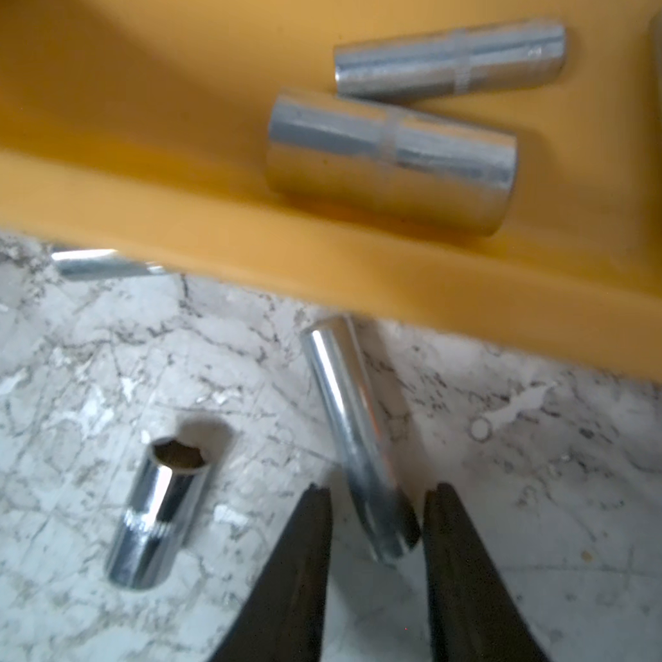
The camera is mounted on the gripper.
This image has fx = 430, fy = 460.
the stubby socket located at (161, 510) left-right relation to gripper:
left
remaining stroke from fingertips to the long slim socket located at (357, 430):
0.7 cm
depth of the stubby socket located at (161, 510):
9.1 cm
